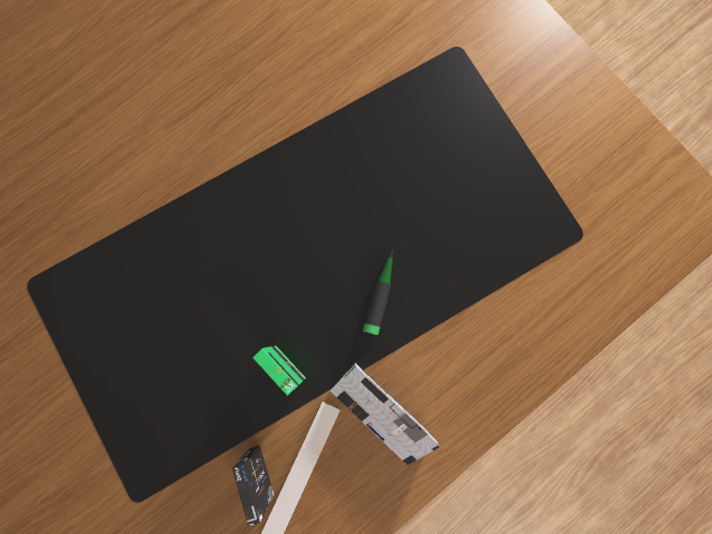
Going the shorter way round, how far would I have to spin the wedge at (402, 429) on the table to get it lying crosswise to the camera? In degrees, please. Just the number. 43
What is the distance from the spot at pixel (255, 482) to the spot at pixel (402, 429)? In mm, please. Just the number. 165
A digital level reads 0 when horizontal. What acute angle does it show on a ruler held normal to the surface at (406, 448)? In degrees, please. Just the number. 42
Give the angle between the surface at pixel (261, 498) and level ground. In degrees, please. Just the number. 90
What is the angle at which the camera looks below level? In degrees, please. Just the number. 82
